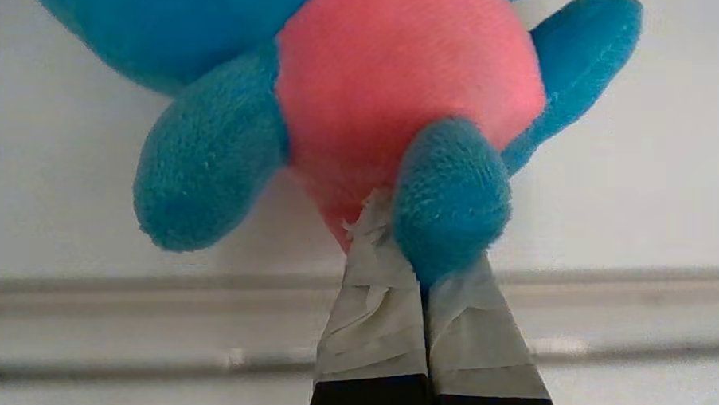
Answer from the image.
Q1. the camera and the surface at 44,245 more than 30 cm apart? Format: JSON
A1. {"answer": false}

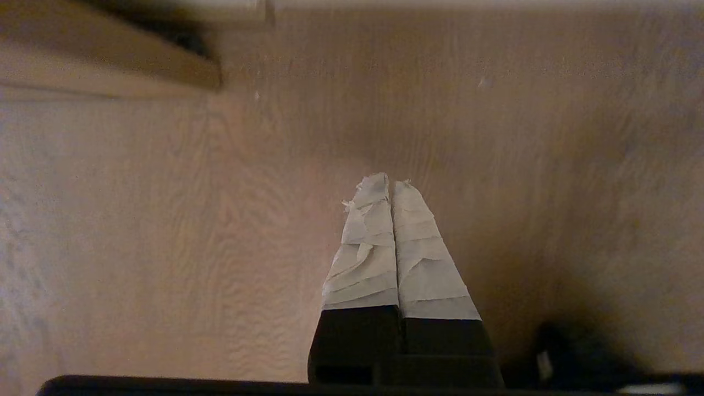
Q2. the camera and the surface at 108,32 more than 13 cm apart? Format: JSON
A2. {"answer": true}

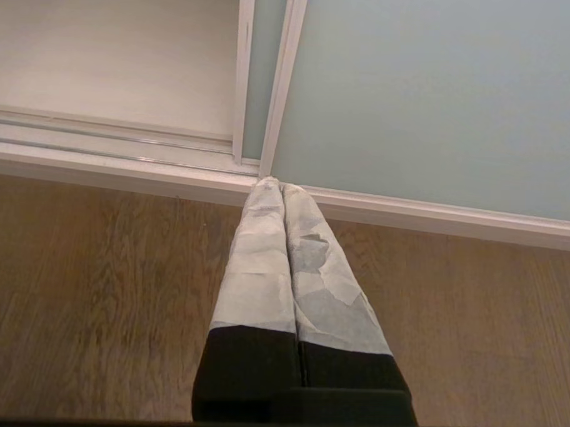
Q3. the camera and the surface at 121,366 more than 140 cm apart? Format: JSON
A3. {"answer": false}

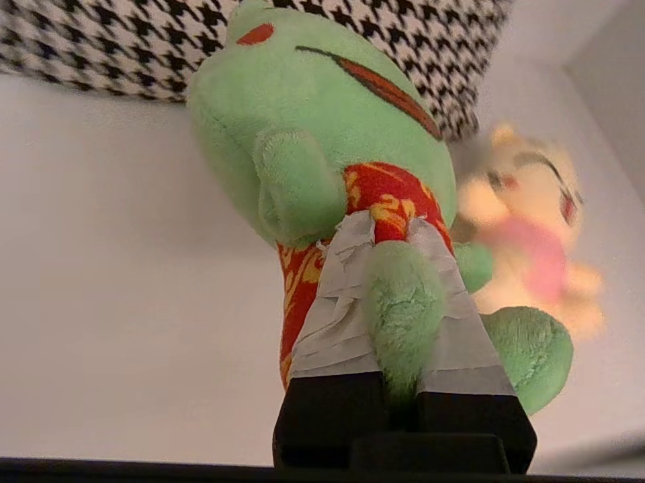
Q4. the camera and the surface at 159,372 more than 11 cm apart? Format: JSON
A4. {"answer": true}

